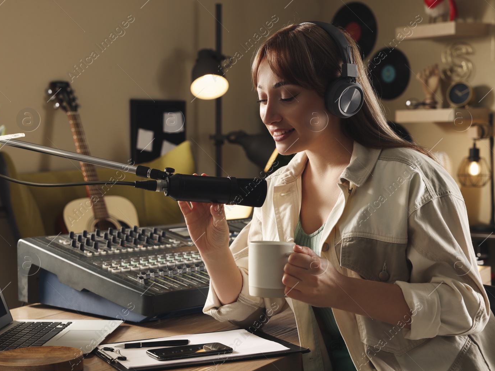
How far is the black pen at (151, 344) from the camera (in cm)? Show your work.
Edges: (114, 346), (189, 342)
Actual size parallel to the image plane ~ 14.3 cm
Apparent size = sqrt((189 - 114)**2 + (346 - 342)**2) = 75 px
Focal length ~ 540 px
Depth = focal length * actual size / apparent size = 540 * 14.3 / 75 = 103.0 cm
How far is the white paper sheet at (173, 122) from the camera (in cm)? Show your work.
Edges: (173, 112), (173, 133)
Actual size parallel to the image plane ~ 14.1 cm
Apparent size = 133 - 112 = 21 px
Depth = focal length * actual size / apparent size = 540 * 14.1 / 21 = 362.6 cm
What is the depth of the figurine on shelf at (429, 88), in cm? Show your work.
Edges: (427, 67), (435, 108)
Actual size parallel to the image plane ~ 30.9 cm
Apparent size = sqrt((435 - 427)**2 + (108 - 67)**2) = 42 px
Depth = focal length * actual size / apparent size = 540 * 30.9 / 42 = 397.3 cm
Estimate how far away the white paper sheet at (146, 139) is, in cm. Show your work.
Edges: (144, 129), (142, 150)
Actual size parallel to the image plane ~ 13.7 cm
Apparent size = sqrt((144 - 142)**2 + (150 - 129)**2) = 21 px
Depth = focal length * actual size / apparent size = 540 * 13.7 / 21 = 352.3 cm
